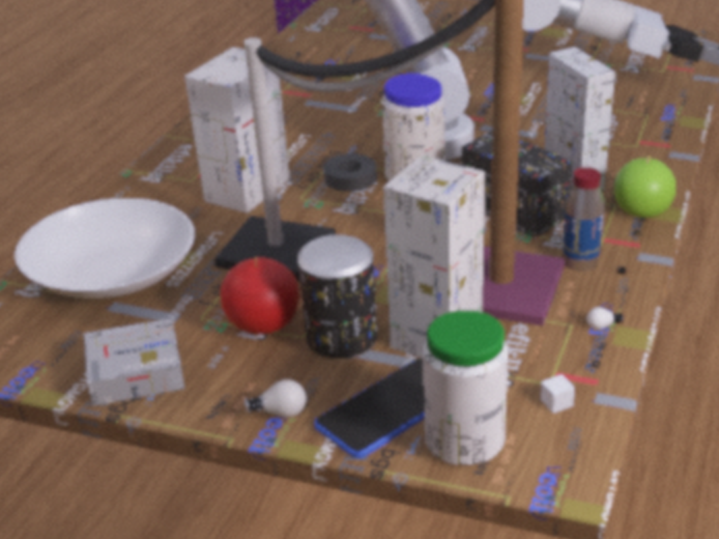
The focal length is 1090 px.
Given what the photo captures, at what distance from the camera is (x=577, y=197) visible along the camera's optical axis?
3.944 feet

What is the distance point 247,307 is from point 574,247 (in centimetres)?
37.7

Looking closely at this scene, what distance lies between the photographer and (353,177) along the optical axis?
141.3 centimetres

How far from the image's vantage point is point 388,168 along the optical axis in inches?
55.89

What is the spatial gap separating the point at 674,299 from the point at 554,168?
149.0cm

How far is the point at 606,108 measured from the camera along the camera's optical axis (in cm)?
132.7

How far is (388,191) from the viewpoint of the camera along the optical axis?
1037mm

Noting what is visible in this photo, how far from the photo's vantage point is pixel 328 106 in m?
1.632

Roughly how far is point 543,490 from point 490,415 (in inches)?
3.30

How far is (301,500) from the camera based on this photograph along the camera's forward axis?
2.157 m

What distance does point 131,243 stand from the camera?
1.330 metres

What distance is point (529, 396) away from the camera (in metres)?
1.066

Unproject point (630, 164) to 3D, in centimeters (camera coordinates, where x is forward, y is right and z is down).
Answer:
(131.7, 33.1, -12.9)

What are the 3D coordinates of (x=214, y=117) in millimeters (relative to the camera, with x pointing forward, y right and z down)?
(1331, -168, -178)

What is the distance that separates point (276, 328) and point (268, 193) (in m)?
0.178

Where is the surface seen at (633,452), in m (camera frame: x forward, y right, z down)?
(2.207, 0.566, 0.380)
